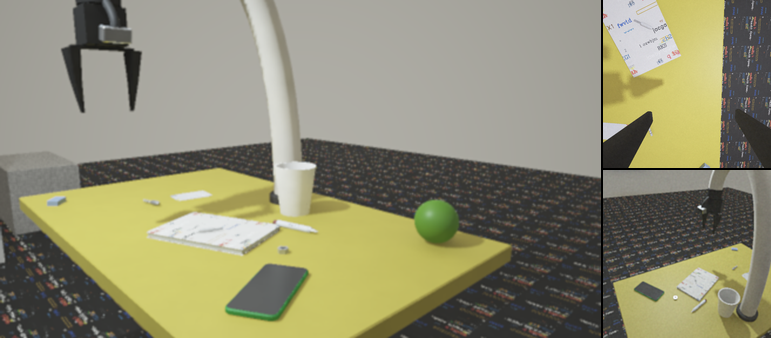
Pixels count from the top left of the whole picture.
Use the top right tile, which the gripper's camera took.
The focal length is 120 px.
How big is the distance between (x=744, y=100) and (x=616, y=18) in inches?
37.91

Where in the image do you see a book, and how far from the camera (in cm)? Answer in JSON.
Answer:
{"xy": [636, 37], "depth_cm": 30.9}

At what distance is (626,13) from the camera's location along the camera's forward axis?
30.0 cm

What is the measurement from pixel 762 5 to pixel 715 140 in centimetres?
96.3

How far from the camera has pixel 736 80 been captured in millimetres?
942

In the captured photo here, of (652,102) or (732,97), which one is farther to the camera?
(732,97)

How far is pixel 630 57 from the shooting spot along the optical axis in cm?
31.9

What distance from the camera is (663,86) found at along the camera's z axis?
1.121 ft

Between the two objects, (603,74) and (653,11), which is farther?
(603,74)

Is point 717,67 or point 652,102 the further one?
point 652,102

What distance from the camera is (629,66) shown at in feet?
1.062

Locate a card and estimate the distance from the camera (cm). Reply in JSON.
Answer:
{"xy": [609, 129], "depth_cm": 37.1}

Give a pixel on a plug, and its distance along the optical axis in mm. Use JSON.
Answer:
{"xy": [644, 24], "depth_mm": 295}

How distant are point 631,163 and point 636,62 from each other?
31.2 cm

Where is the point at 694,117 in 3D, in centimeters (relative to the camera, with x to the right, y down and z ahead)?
(2.2, 9.8, 35.6)

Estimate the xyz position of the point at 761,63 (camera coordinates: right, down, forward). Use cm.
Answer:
(56.3, -15.3, 91.1)

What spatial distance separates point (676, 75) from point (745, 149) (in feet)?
3.541

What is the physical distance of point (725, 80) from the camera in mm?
945

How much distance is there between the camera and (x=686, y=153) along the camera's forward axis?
38.0 centimetres

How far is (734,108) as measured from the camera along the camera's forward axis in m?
0.985
